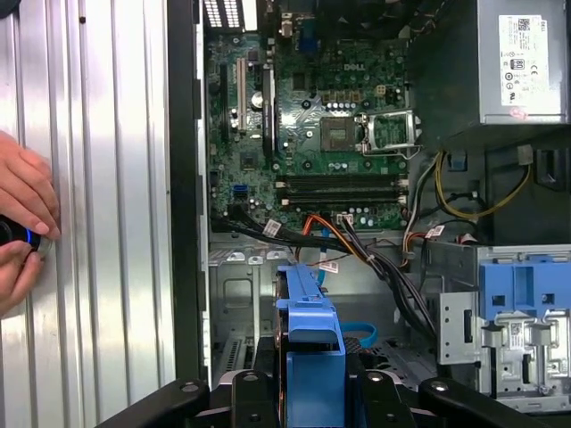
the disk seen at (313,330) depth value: 0.128 meters
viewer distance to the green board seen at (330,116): 0.435 meters
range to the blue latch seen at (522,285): 0.292 meters
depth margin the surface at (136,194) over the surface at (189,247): 0.172 meters
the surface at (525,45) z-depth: 0.301 meters
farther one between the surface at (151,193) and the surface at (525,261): the surface at (151,193)
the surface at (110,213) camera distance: 0.444 meters
